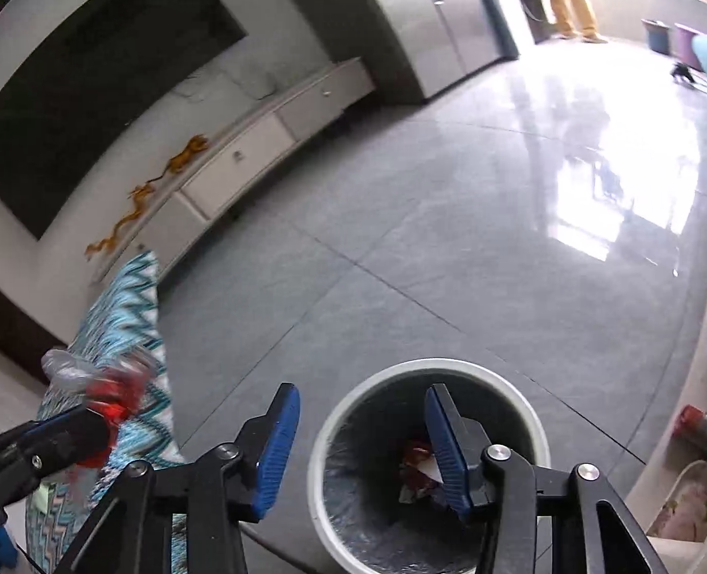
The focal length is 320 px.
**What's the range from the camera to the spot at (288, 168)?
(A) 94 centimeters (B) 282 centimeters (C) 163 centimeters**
C

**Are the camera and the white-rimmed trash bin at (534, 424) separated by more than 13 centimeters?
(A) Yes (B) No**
A

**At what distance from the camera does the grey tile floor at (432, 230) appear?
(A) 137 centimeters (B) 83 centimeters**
B

